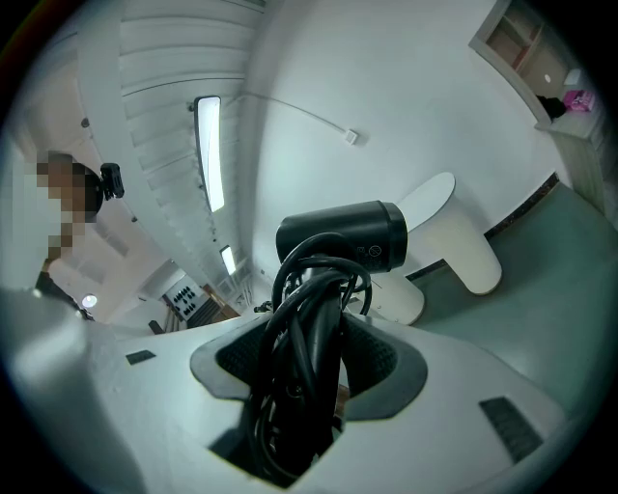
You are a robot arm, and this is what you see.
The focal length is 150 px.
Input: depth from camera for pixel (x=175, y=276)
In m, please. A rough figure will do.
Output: That's 4.15 meters.
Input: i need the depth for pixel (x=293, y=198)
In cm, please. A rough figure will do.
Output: About 161 centimeters.
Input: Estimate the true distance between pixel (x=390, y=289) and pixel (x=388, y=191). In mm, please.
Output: That's roughly 762 millimeters.
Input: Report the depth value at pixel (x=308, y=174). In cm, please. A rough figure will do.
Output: 131 centimeters from the camera.
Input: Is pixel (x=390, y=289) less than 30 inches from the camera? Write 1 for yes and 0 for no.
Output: 0
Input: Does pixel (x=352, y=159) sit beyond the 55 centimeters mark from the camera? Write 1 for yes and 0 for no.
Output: 1
